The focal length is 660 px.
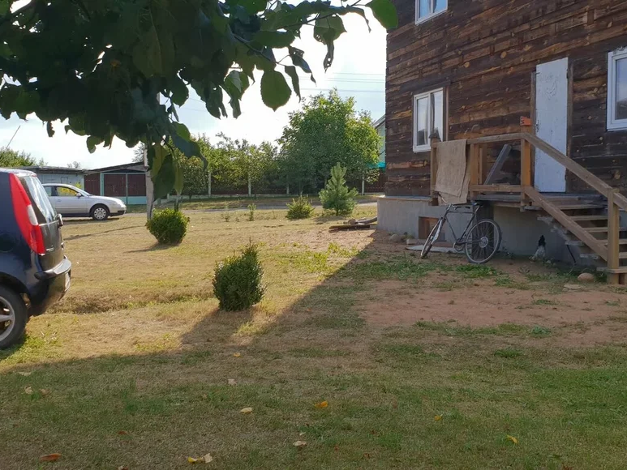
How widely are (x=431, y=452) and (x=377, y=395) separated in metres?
1.03

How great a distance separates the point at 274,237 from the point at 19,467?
14.0m

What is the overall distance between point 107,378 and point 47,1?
3.89 metres

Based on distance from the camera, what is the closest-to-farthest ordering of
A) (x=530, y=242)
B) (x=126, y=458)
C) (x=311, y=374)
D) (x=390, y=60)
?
(x=126, y=458), (x=311, y=374), (x=530, y=242), (x=390, y=60)

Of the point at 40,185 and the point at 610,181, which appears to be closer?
the point at 40,185

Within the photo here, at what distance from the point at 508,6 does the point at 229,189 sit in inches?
1507

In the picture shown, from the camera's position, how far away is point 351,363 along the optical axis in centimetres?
561

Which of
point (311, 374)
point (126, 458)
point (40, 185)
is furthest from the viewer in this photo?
point (40, 185)

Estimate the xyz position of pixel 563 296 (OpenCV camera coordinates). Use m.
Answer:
(3.19, 0.79, 8.42)

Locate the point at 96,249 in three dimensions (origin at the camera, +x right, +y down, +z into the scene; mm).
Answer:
(-5253, 344, 15981)

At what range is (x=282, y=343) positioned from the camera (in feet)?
20.8

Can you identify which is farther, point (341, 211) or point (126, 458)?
point (341, 211)

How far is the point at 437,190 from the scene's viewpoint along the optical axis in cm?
1273

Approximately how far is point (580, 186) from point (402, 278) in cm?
352

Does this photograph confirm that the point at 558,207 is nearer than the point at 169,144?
No

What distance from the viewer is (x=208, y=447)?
3810 mm

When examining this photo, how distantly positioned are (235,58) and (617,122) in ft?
32.1

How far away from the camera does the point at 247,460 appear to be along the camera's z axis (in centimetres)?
361

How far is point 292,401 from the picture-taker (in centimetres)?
456

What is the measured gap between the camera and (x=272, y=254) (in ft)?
45.4

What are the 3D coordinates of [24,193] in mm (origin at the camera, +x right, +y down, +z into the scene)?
(-2742, -397, 6256)

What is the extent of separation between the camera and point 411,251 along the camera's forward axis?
13.7 meters

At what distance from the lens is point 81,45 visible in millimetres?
1903
